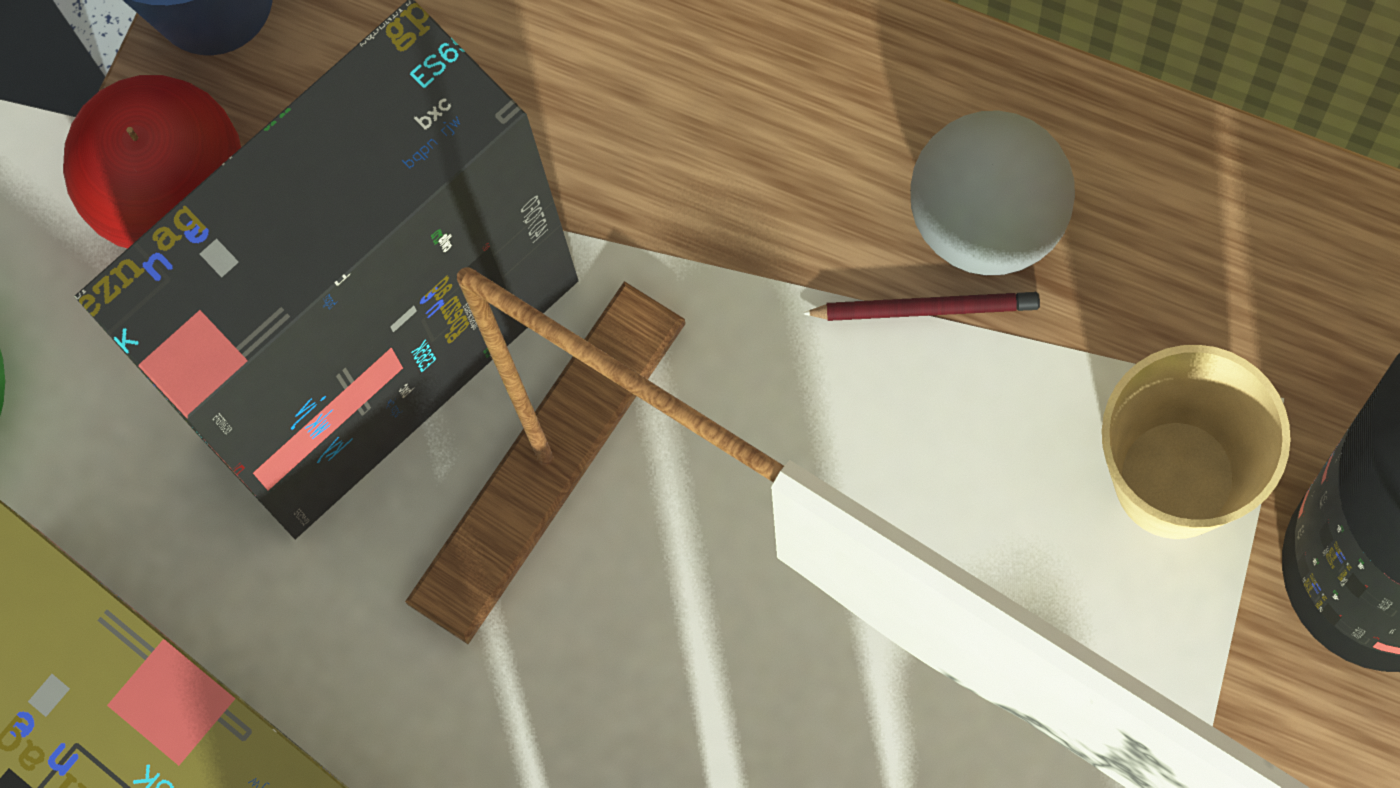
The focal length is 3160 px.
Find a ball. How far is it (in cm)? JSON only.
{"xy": [992, 192], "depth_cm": 125.0}
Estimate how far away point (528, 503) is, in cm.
128.3
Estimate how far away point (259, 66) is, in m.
1.35
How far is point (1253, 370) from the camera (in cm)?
121.5
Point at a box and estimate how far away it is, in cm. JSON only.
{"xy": [341, 268], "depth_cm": 109.7}
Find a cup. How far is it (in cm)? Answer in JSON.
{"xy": [1194, 440], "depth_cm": 128.4}
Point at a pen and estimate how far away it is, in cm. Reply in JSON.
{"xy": [927, 306], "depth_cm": 130.0}
